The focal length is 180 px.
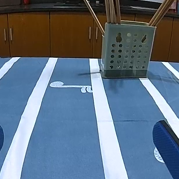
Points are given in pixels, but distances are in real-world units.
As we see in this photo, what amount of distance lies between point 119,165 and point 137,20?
1561 mm

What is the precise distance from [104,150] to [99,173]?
0.043 m

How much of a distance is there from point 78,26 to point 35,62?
1063 millimetres

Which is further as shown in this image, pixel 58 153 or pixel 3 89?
pixel 3 89

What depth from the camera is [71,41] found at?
1.557 meters

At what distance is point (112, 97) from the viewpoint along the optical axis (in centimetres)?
38.9

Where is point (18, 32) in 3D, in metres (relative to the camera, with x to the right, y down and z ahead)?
(-0.633, -0.498, 1.456)

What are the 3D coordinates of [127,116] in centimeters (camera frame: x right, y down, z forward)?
(7.0, 5.1, 32.8)

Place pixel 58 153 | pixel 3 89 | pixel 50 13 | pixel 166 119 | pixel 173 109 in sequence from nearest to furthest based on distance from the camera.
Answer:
pixel 58 153 < pixel 166 119 < pixel 173 109 < pixel 3 89 < pixel 50 13

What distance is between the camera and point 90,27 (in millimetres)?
1519

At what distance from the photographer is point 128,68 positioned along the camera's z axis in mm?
473

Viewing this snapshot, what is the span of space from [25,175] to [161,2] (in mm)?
2402

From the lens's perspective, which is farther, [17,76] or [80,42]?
[80,42]

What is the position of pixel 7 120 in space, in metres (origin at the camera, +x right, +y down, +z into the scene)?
(-0.142, 0.058, 0.291)

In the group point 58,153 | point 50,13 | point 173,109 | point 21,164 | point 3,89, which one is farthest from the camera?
point 50,13

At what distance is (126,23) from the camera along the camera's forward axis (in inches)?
17.83

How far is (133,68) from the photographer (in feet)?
1.560

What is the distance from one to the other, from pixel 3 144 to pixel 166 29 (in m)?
1.755

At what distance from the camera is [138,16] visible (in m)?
1.525

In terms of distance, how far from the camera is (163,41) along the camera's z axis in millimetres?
1653

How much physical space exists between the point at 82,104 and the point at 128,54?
19.1 cm

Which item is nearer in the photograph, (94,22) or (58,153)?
(58,153)

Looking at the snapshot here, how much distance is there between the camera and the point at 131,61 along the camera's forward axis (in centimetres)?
46.6
